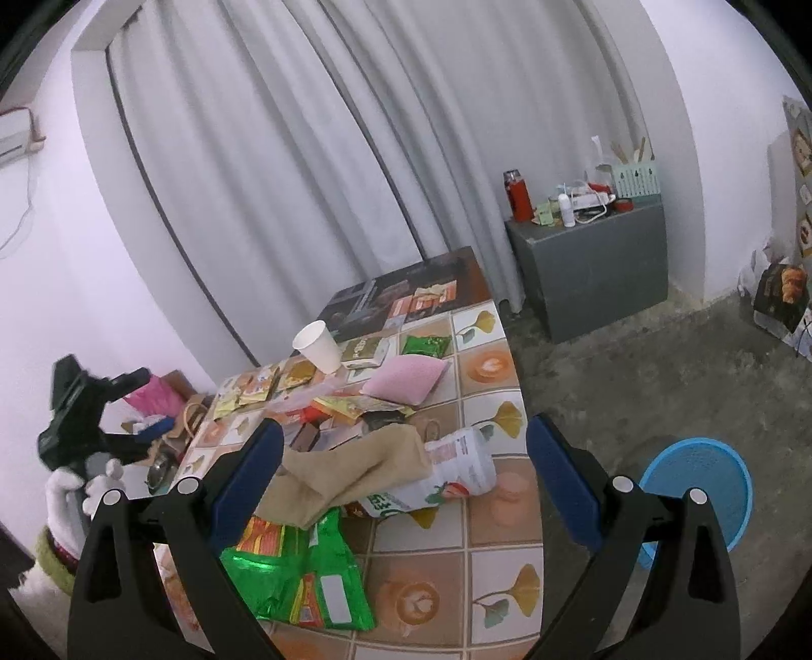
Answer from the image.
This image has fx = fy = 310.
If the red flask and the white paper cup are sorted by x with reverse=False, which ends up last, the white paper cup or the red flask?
the red flask

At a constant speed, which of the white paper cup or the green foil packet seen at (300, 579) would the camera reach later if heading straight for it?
the white paper cup

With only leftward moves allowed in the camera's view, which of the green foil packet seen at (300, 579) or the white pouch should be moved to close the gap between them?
the white pouch

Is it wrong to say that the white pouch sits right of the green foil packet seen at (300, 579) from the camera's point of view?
no

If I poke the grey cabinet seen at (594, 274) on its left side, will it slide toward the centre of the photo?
no

